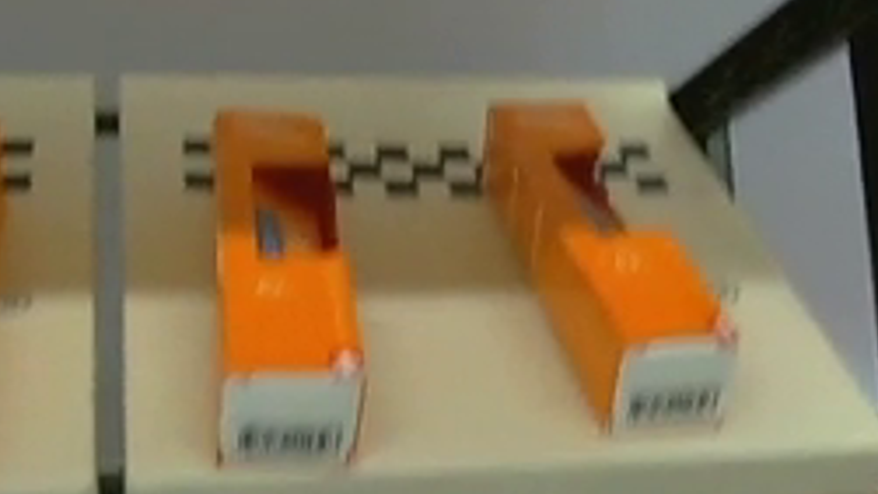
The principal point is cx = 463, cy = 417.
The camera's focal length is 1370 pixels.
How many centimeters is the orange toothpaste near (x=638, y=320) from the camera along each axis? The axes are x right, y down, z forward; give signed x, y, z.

(5.0, -2.8, 39.0)

